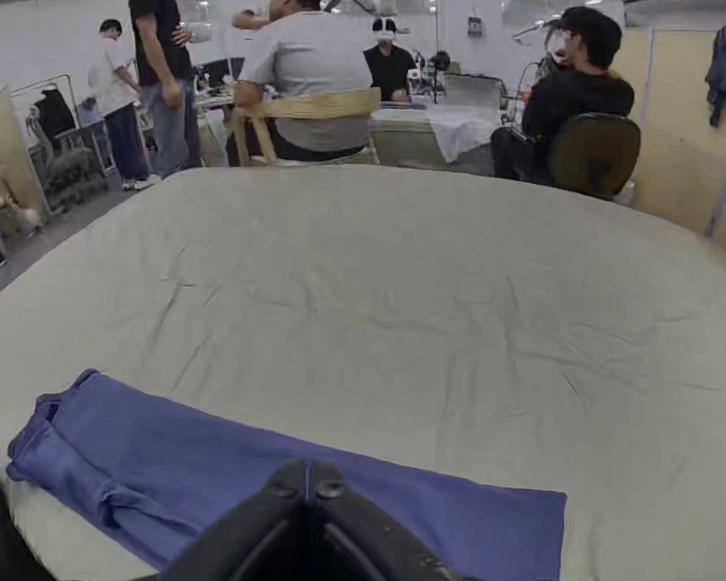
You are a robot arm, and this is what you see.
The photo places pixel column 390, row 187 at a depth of 89 centimetres.
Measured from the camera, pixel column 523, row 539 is 23 centimetres away.
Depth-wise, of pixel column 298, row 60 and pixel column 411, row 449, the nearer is pixel column 411, row 449.
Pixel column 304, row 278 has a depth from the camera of 55 centimetres.
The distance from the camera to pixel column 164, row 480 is 27 centimetres.
